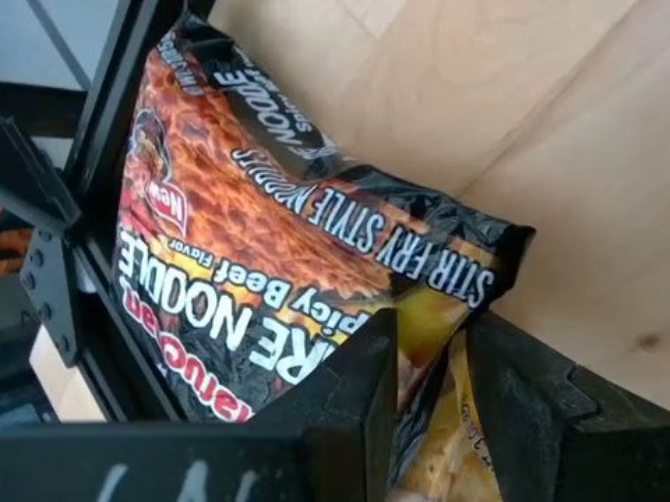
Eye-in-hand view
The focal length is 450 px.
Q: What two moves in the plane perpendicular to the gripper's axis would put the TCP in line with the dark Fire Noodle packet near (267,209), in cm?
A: 4.5 centimetres to the left / 2.5 centimetres up.
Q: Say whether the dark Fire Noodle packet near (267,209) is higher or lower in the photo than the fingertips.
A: Higher.
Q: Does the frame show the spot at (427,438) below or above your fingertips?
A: Below.
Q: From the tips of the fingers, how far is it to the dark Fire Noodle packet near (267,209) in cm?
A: Roughly 5.6 centimetres.
